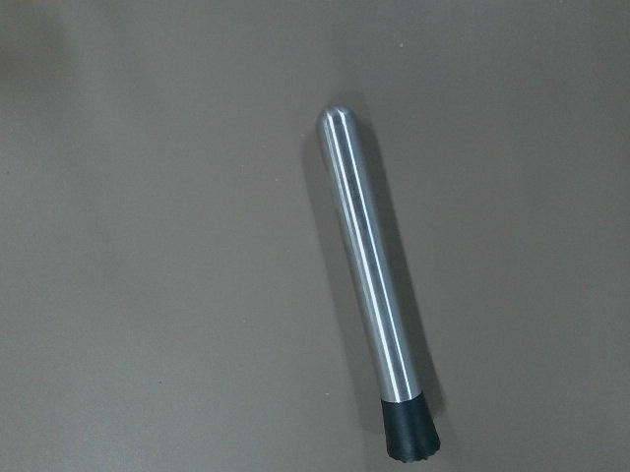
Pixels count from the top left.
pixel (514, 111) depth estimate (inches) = 11.0
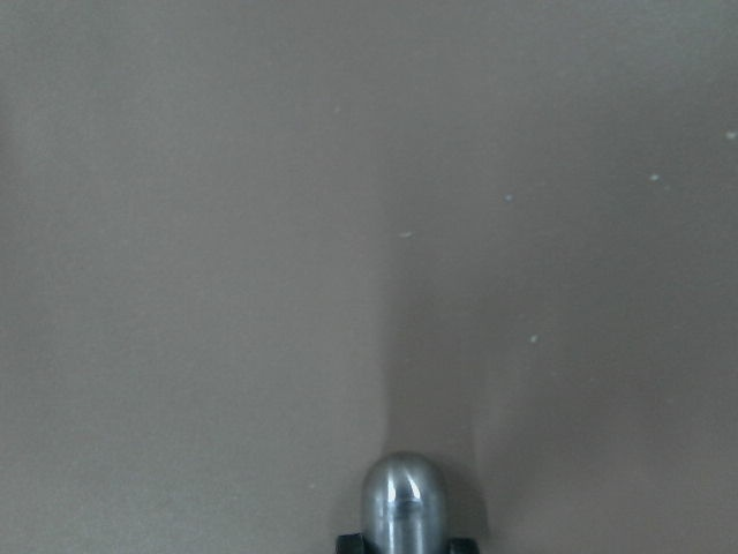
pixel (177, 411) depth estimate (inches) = 7.1
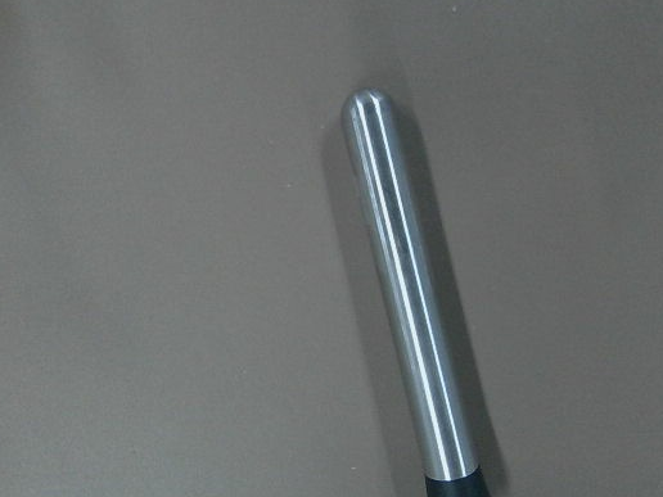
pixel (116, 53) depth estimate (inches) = 10.4
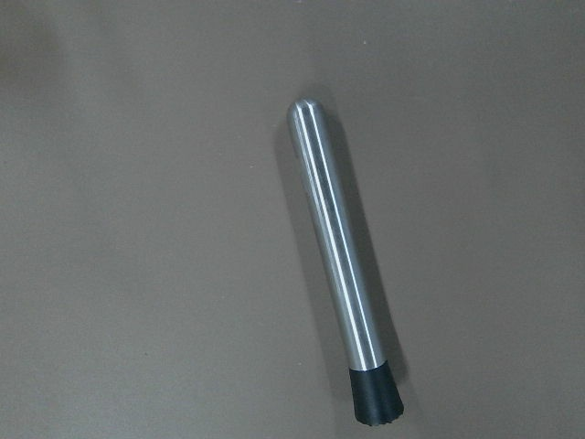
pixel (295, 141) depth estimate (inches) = 10.5
